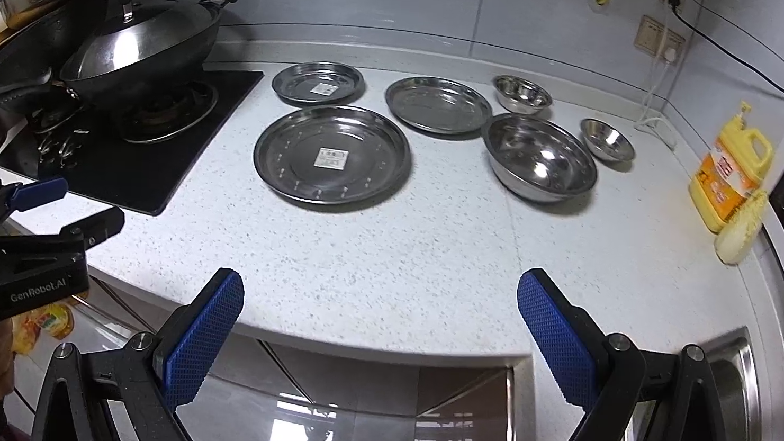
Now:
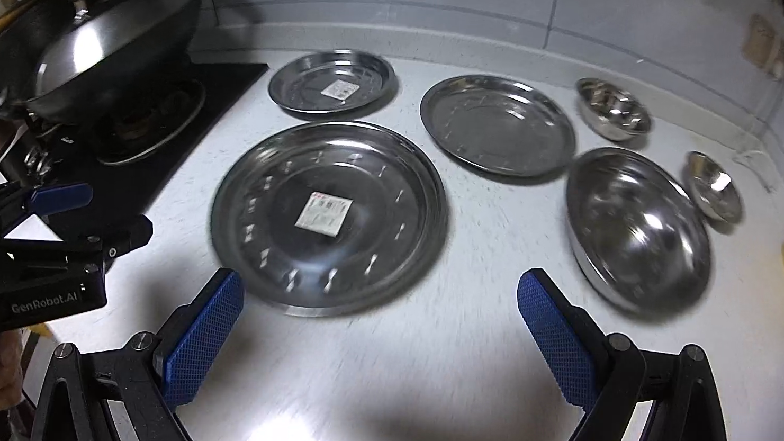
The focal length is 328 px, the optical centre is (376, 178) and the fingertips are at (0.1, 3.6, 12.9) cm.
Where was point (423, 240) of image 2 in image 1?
[396, 169]
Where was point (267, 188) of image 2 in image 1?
[287, 147]
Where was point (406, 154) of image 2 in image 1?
[381, 124]
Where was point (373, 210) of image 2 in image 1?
[363, 155]
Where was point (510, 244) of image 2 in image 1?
[452, 170]
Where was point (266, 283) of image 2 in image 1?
[300, 197]
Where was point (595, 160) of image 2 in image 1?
[502, 120]
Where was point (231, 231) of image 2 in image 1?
[269, 172]
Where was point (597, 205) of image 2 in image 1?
[508, 149]
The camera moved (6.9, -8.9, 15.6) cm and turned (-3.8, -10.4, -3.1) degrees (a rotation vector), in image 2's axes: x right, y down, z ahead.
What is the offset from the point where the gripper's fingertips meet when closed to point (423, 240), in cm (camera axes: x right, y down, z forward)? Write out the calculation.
Match in image 1: (396, 169)
Lens distortion: small
Corrected for the turn = (396, 169) rotated by (3.8, 10.4, 3.1) degrees = (458, 149)
Parallax in y = 149 - 240 = -91 px
Pixels from centre = 149 - 178 = -29 px
Depth = (focal length · move down - pixels from centre · move ahead) / parallax = (328 · (-8.9) - (-29) · 15.6) / (-91) = (-2919.2 - (-452.4)) / (-91) = -2466.8 / (-91) = 27.1 cm
Right of the camera = (x - centre x) · depth / focal length = (423 - 376) · 27.1 / 328 = 3.9 cm
Down from the camera = (y - centre y) · depth / focal length = (240 - 178) · 27.1 / 328 = 5.1 cm
Offset = (right, down, depth) - fingertips = (3.9, 5.1, 27.1) - (0.1, 3.6, 12.9) = (3.8, 1.5, 14.2) cm
Would closing now pinch that exact spot? no
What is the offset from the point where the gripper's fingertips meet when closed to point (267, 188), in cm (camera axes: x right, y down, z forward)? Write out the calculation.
Match in image 1: (287, 147)
Lens distortion: small
Corrected for the turn = (287, 147) rotated by (3.8, 10.4, 3.1) degrees = (350, 123)
Parallax in x = 350 - 267 = 83 px
Pixels from centre = 350 - 376 = -26 px
Depth = (focal length · move right - pixels from centre · move ahead) / parallax = (328 · 6.9 - (-26) · 15.6) / 83 = (2263.2 - (-405.6)) / 83 = 2668.8 / 83 = 32.2 cm
Right of the camera ≈ -11.2 cm
Down from the camera ≈ 0.9 cm
Offset = (right, down, depth) - fingertips = (-11.2, 0.9, 32.2) - (0.1, 3.6, 12.9) = (-11.3, -2.7, 19.3) cm
Would closing now pinch that exact spot? no
